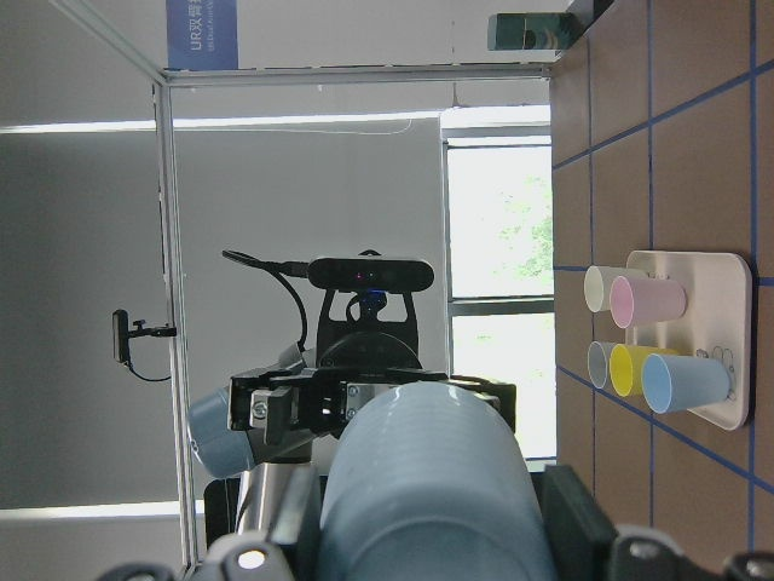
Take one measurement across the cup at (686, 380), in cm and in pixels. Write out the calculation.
Actual size: about 6.5 cm
Edges: (686, 356), (686, 408)
Size in pixels = 408 - 356 = 52 px
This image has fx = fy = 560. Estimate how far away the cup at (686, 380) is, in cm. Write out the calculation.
Depth = focal length * actual size / size in pixels = 560 * 6.5 / 52 = 70.0 cm
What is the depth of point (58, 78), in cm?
231.7
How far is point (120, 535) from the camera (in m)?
2.505
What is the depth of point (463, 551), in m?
0.128
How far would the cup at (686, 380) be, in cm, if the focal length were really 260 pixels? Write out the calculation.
Depth = focal length * actual size / size in pixels = 260 * 6.5 / 52 = 32.5 cm
